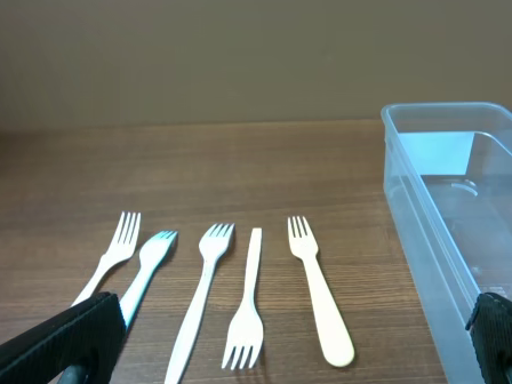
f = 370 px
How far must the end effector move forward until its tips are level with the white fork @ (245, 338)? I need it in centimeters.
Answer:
12
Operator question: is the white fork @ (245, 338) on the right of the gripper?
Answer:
no
